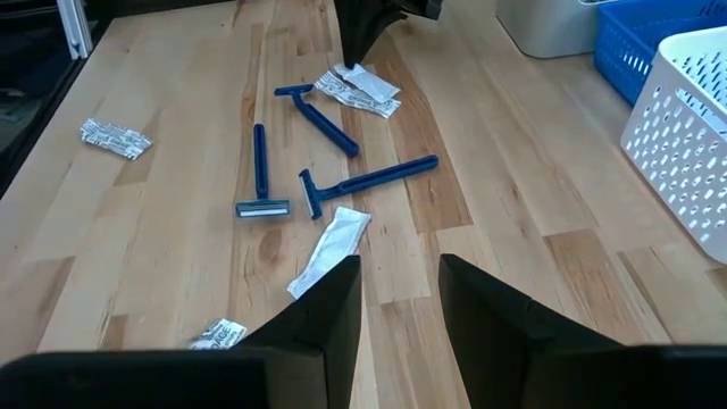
What's the depth to the surface at (x=576, y=211)? -> Its depth is about 27.6 centimeters.
What's the depth to the surface at (x=590, y=242)? -> Its depth is about 25.9 centimeters.
What's the depth to the surface at (x=442, y=138)? -> Its depth is about 33.5 centimeters.
What's the depth to the surface at (x=432, y=258)? -> Its depth is about 26.2 centimeters.
What's the depth to the surface at (x=144, y=156)? -> Its depth is about 35.3 centimeters.
What's the depth to the surface at (x=688, y=366)? -> Its depth is about 3.5 centimeters.
